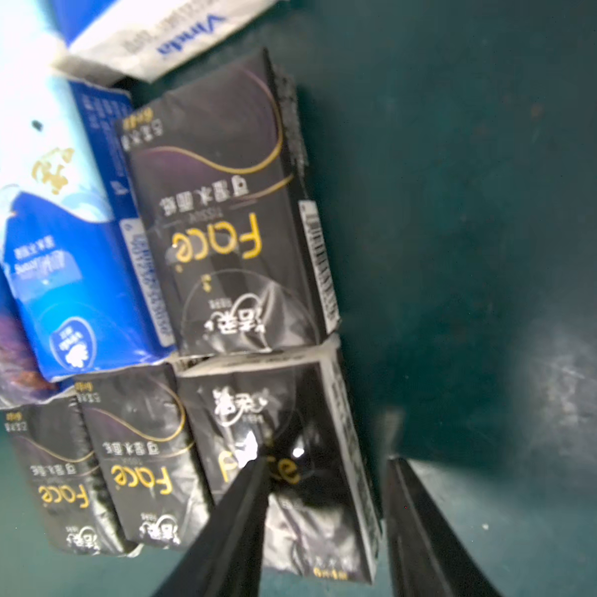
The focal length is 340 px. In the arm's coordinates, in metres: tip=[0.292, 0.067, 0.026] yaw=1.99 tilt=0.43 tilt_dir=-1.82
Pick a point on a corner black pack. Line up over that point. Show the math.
Corner black pack: at (315, 516)
Spot straight below the gripper: (310, 486)
Error right in the picture ~ 0.002 m
Error up in the picture ~ -0.006 m
Picture right, in the arm's axes = (cos(yaw), sin(yaw)) = (cos(1.99), sin(1.99)) = (-0.407, 0.913)
Picture up, in the arm's axes = (-sin(yaw), cos(yaw)) = (-0.913, -0.407)
Move = error right * picture right + error up * picture up = 0.002 * (-0.407, 0.913) + (-0.006) * (-0.913, -0.407) = (0.005, 0.004) m
Goal = tip + move = (0.292, 0.067) + (0.005, 0.004) = (0.297, 0.071) m
Length of the move = sqrt(0.005**2 + 0.004**2) = 0.006 m
Lined up already (within 0.02 m)? 0.006 < 0.02, so yes
